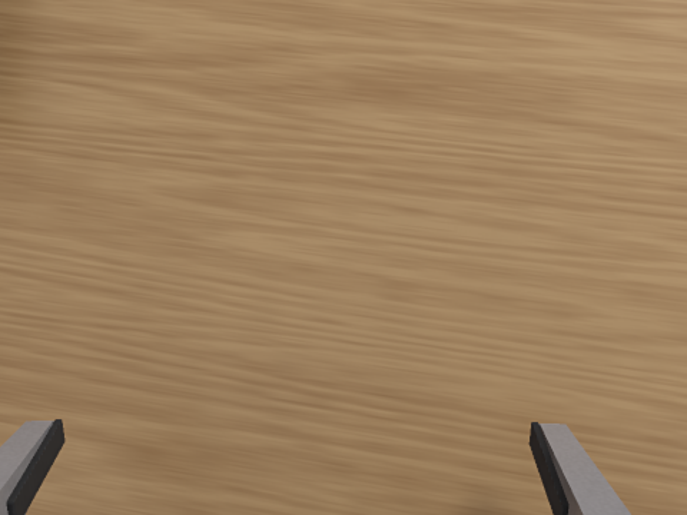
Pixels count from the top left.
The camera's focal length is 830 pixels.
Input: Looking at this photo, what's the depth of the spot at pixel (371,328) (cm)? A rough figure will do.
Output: Approx. 19 cm
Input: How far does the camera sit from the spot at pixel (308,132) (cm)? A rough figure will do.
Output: Approx. 20 cm
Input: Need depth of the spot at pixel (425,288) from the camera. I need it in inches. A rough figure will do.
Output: Approx. 8 in
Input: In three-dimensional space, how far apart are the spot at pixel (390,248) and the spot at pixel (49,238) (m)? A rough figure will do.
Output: Approx. 0.08 m
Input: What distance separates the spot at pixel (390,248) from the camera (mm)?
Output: Approx. 195 mm
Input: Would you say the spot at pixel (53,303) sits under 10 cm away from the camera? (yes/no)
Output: No
